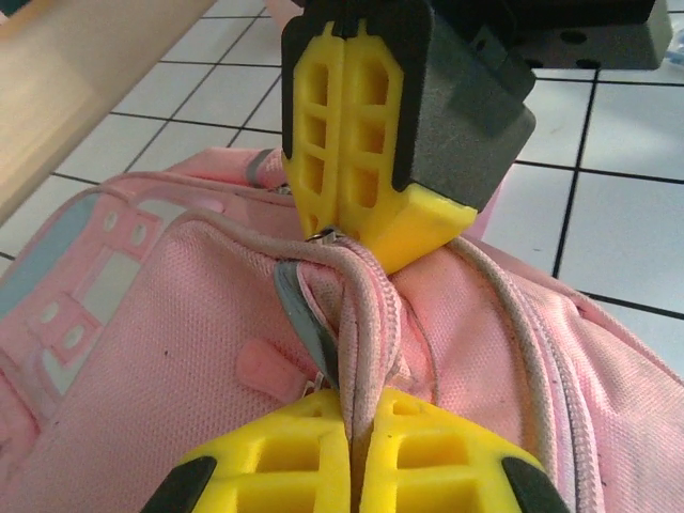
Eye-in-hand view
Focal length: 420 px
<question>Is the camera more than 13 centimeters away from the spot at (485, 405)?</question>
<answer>no</answer>
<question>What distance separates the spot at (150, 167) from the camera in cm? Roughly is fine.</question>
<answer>I'd estimate 42 centimeters.</answer>
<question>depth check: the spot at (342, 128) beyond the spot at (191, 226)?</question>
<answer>no</answer>
